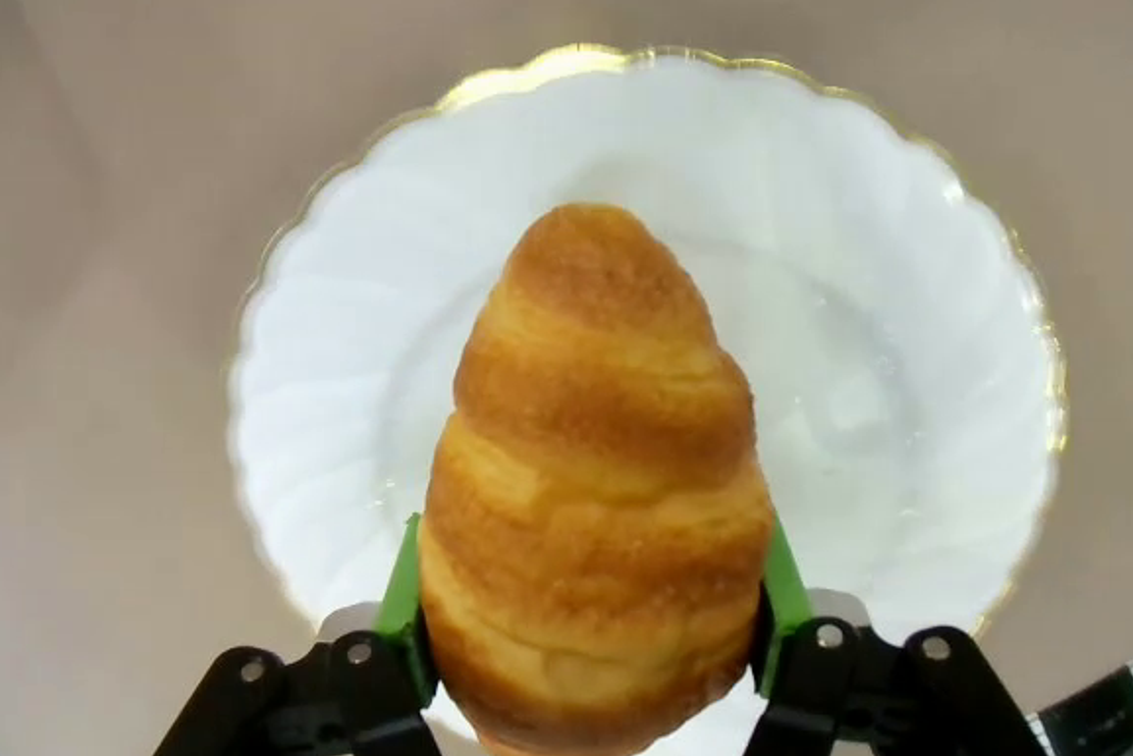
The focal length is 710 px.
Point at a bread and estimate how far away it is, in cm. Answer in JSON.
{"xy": [590, 478], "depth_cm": 9.9}
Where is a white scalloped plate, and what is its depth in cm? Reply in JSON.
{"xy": [914, 360], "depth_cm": 15.1}
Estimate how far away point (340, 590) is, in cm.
20.0
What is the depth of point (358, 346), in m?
0.166
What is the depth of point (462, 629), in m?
0.103
